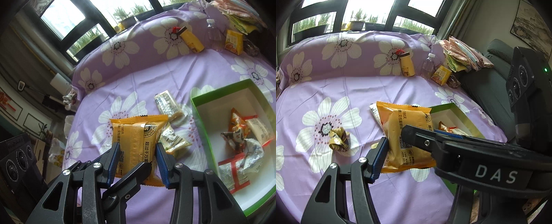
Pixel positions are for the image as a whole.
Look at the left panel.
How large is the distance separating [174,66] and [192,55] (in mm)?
113

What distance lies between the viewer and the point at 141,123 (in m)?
0.125

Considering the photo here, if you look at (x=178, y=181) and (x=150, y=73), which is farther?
(x=150, y=73)

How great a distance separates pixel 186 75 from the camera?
0.338 metres

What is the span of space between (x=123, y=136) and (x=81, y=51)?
1.468 meters

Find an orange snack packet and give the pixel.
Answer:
(135, 137)

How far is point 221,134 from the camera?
6.46 inches

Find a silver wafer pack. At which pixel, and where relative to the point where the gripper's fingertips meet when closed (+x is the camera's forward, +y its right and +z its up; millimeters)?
(168,103), offset (172, 90, 79)

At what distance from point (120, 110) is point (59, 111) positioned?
1.279 m

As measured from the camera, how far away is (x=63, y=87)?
3.221ft

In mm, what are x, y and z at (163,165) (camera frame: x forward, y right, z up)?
(78, 22, -38)

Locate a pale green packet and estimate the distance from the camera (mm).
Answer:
(172, 139), 230 mm

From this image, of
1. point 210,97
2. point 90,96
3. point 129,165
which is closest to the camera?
point 129,165

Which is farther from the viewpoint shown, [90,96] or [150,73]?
[90,96]

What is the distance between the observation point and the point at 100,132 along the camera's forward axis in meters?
0.403

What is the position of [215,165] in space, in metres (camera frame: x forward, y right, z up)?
(0.121, 0.123, -0.074)

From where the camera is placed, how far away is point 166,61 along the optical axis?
44.5 centimetres

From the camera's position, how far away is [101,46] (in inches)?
21.03

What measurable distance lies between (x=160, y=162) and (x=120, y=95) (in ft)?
1.330

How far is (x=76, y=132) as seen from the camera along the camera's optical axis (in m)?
0.485
